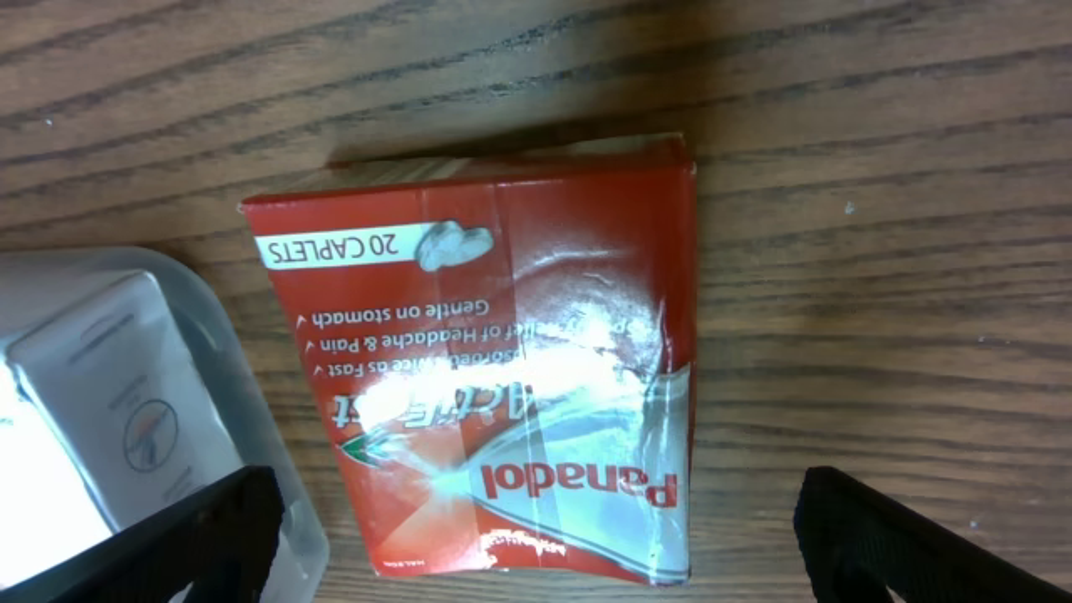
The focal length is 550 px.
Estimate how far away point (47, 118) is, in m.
0.114
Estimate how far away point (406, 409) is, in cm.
9.8
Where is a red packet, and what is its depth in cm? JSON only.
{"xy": [486, 277], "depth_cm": 8.5}
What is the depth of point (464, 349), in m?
0.091
